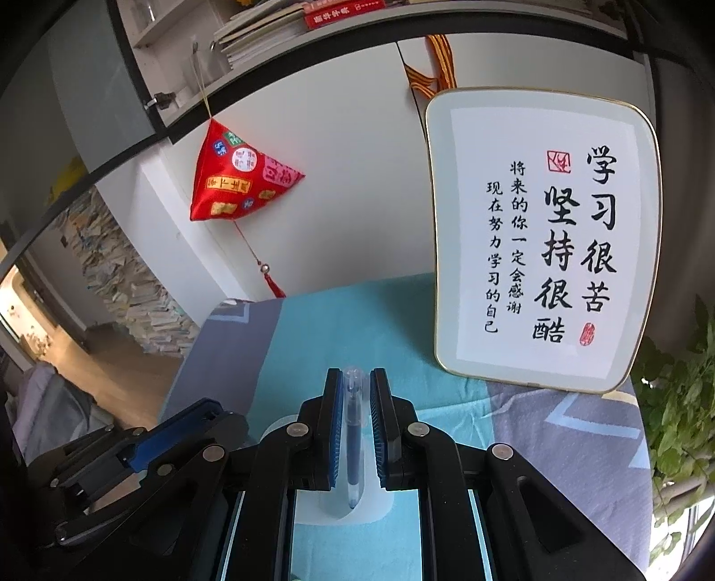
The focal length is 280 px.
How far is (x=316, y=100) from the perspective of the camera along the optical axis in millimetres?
354

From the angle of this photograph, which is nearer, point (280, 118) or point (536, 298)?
point (536, 298)

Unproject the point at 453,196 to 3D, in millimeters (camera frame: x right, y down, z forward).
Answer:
(72, -79, 181)

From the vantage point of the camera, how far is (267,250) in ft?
1.96

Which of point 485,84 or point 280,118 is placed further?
point 280,118

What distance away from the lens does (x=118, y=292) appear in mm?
953

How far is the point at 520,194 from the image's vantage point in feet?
0.51

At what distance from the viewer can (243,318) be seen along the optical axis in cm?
40.0

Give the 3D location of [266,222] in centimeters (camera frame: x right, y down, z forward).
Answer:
(-18.8, -17.6, 54.4)

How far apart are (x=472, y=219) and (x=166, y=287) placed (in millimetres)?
811

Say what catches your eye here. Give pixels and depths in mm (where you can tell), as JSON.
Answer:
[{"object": "framed calligraphy board", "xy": [544, 232], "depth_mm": 155}, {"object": "clear-capped blue pen", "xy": [352, 430]}, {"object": "leafy plant", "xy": [679, 402]}]

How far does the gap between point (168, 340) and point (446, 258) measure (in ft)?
4.56

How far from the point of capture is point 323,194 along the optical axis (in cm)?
48.4

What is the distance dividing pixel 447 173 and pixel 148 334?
1.54 m

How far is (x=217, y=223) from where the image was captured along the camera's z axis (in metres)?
0.56

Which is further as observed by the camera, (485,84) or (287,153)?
(287,153)

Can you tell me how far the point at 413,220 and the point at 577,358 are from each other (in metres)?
0.39

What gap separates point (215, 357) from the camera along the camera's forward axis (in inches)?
14.13
